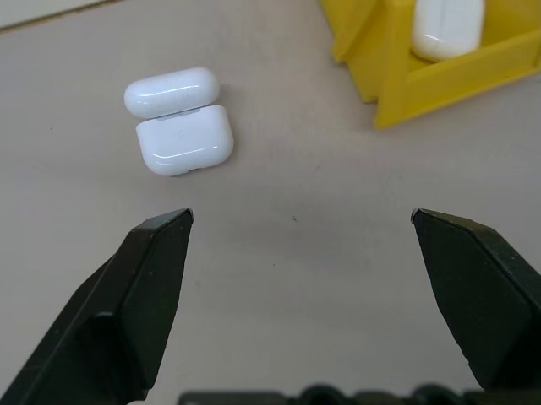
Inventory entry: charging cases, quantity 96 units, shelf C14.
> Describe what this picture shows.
A glossy white case with its lid open sits on a pale beige surface between dark gripper fingers, while another white case lies in a yellow bin at the top right.
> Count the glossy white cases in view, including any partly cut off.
Two white cases.
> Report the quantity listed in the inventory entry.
The listed quantity is 96 units.
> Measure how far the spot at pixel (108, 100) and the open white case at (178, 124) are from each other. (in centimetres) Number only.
4.1
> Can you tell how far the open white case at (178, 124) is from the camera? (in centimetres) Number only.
17.2
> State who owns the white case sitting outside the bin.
I can't tell who owns it from the photo.
